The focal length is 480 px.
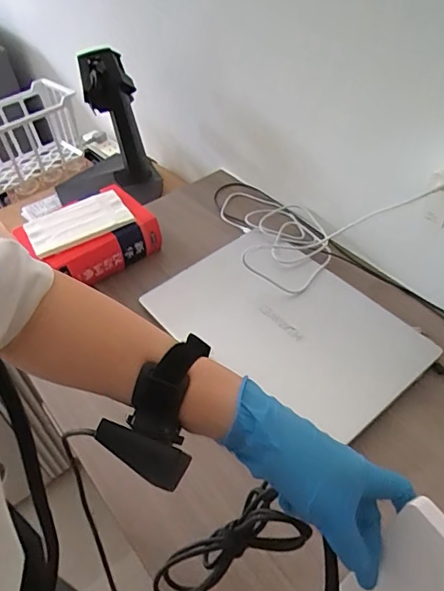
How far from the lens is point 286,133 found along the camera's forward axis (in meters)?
0.765

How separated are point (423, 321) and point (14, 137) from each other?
1008 mm

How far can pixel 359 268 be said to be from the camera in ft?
2.380

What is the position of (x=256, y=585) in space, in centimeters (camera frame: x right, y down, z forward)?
(3.3, 27.8, 47.1)

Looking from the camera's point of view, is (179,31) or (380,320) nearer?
(380,320)

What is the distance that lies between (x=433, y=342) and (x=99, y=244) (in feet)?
1.646

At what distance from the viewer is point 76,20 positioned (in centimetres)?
108.9

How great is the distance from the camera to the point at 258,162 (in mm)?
885

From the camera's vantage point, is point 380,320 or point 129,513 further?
point 380,320

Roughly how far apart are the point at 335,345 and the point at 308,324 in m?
0.049

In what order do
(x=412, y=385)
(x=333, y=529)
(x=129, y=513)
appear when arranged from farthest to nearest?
(x=412, y=385) → (x=129, y=513) → (x=333, y=529)

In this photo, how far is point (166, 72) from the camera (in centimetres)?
93.3

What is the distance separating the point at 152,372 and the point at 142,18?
831 millimetres

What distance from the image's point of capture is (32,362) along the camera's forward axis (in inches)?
14.71

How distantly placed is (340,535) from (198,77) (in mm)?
774

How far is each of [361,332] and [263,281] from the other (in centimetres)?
15.2

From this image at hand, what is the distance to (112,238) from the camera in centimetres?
73.3

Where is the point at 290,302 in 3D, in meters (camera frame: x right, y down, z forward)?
(0.098, 0.010, 0.682)

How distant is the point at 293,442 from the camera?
32.3cm

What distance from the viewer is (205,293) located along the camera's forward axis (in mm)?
715

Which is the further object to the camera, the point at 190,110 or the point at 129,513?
the point at 190,110

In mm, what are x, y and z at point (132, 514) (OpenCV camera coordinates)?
(-94, 230, 518)

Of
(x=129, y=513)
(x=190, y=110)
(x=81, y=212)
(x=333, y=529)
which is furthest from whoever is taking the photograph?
(x=190, y=110)
